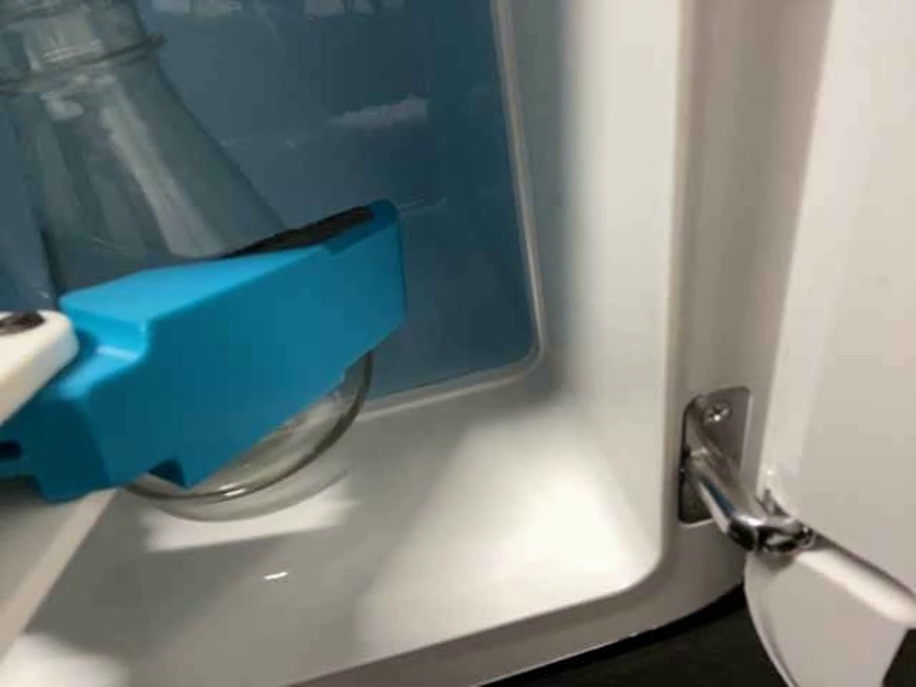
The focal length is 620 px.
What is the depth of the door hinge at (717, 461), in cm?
10.3
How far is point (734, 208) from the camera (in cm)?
8.6
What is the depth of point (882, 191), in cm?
7.0
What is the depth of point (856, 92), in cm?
6.8
